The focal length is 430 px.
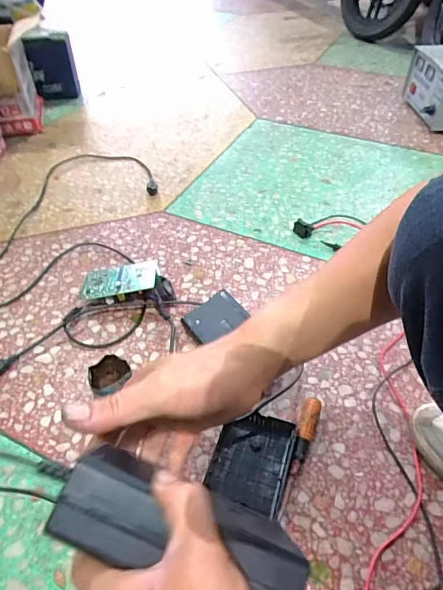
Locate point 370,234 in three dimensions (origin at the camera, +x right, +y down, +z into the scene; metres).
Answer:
(0.113, -0.046, 0.327)

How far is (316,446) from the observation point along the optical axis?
0.538m

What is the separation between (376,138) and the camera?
1.188m

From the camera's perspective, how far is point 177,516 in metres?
0.223

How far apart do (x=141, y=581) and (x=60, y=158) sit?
1.065 m

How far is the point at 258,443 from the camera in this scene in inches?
21.18

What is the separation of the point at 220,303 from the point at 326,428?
231 millimetres

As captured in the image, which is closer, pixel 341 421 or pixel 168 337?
pixel 341 421

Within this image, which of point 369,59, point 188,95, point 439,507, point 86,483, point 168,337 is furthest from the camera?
point 369,59

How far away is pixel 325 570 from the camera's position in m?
0.446

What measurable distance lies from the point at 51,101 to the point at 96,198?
571mm

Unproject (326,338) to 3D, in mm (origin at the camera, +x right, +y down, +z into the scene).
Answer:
(77, 32, 319)

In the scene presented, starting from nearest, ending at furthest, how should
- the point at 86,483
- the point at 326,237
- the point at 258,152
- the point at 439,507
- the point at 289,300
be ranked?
the point at 86,483 < the point at 289,300 < the point at 439,507 < the point at 326,237 < the point at 258,152

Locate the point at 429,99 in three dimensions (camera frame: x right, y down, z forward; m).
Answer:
(0.577, -0.540, 1.198)

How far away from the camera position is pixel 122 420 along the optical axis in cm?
27.1

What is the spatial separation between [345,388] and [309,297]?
33.3cm

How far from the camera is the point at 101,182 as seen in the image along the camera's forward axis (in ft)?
3.298

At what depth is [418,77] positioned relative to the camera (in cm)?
125.1

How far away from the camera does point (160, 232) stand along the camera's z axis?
2.845ft

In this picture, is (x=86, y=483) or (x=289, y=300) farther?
(x=289, y=300)

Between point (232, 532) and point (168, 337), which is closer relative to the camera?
point (232, 532)

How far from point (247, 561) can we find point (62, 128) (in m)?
1.275

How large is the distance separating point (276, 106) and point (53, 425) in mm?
1135
